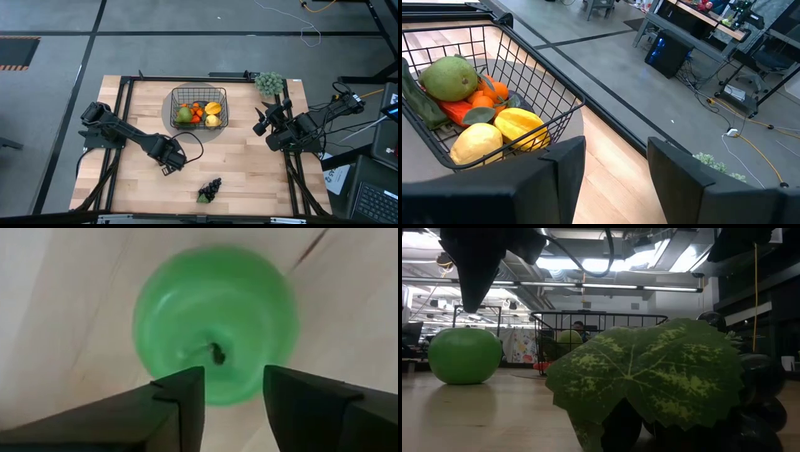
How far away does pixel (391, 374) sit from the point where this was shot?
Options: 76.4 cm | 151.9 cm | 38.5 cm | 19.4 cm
19.4 cm
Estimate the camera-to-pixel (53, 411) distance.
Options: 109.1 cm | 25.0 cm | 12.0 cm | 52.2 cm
25.0 cm
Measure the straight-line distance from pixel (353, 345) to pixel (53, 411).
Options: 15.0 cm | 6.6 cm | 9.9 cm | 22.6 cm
22.6 cm
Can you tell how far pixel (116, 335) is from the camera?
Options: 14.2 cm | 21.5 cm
21.5 cm
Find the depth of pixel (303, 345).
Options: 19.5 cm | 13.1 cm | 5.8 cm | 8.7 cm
19.5 cm
